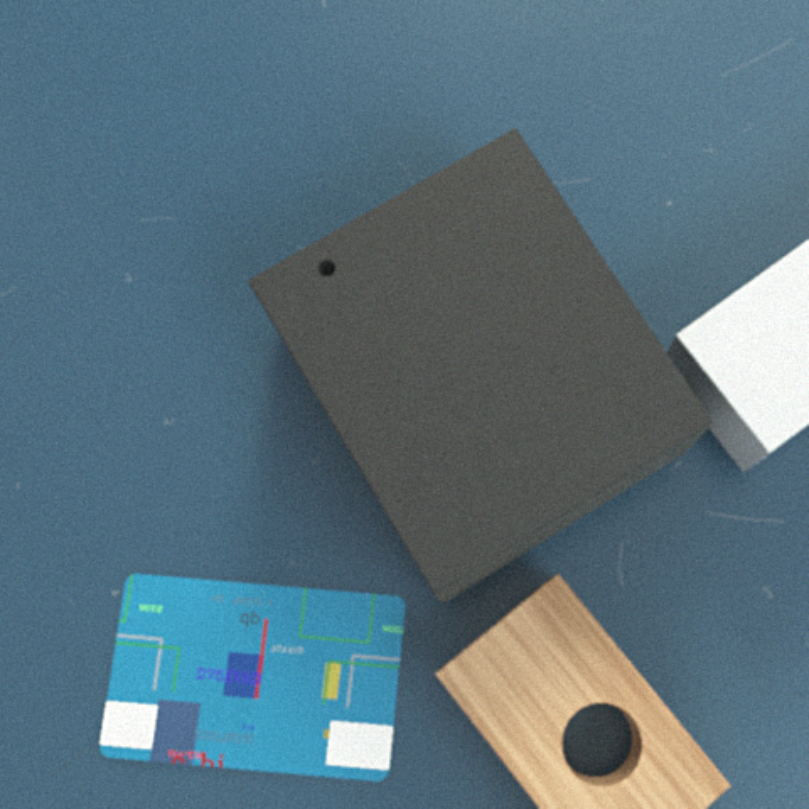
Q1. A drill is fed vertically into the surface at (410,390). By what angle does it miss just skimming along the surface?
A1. Approximately 90 deg

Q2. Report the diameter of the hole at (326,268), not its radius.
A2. Approximately 5 millimetres

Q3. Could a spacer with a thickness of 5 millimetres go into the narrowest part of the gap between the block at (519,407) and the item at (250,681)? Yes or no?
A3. Yes

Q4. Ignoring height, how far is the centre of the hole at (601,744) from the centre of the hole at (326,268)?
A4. Approximately 152 millimetres

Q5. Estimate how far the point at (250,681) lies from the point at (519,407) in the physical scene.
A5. Approximately 119 millimetres

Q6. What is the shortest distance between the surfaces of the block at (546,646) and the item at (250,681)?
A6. Approximately 12 millimetres

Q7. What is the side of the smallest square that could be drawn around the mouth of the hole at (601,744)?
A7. Approximately 22 millimetres

